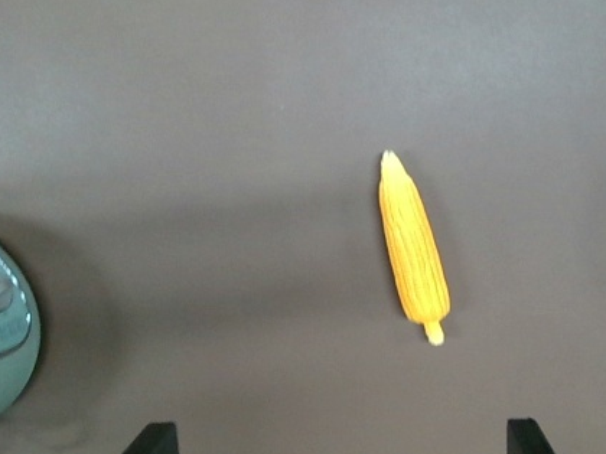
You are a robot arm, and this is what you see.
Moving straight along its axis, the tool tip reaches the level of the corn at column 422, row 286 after 39.4 centimetres.
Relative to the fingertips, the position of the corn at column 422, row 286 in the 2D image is higher.
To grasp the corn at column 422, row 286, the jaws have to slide right.
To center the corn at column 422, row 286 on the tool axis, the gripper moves 5.5 centimetres to the right and 4.8 centimetres down.
